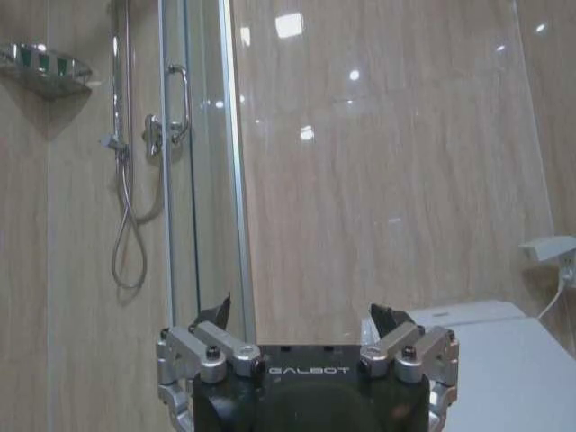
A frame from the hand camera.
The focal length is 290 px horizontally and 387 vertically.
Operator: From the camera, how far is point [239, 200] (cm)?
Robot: Estimated at 110.8 centimetres.
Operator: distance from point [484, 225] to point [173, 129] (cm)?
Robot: approx 103.1 centimetres
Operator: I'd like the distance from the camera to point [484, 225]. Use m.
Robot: It's about 1.011 metres away.
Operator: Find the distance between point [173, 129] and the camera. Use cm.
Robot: I'd say 73.7 centimetres.
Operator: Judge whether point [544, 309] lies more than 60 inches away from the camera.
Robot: no
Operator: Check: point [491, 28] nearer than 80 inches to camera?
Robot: yes
